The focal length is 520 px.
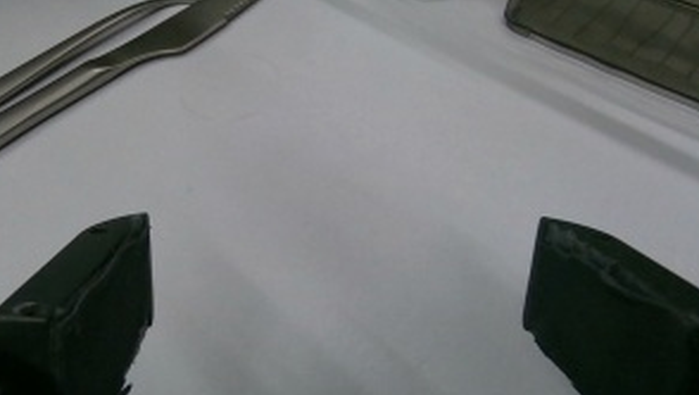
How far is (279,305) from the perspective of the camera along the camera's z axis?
0.136 metres

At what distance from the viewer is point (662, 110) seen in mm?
192

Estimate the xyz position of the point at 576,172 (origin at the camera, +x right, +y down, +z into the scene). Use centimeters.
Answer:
(7.0, -0.8, 17.2)

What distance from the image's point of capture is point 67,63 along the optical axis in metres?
0.201

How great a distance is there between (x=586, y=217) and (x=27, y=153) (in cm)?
18.3

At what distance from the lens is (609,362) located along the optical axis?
79 millimetres

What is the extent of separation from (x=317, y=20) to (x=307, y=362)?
14.6cm

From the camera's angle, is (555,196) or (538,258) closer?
(538,258)

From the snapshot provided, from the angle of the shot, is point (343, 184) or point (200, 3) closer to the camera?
point (343, 184)

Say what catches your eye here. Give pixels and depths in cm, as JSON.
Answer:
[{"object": "fork", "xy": [82, 36], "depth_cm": 20.4}]

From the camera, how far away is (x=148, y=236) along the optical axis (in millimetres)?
88

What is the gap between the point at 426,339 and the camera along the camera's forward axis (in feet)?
0.434

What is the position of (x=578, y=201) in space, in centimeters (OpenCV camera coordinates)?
(6.8, 0.1, 16.4)

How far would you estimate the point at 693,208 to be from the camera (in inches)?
6.51

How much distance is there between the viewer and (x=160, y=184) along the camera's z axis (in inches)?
6.35

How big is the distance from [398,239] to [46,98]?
0.139 metres

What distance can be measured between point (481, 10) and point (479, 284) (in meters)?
0.132

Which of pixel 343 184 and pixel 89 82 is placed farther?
pixel 89 82
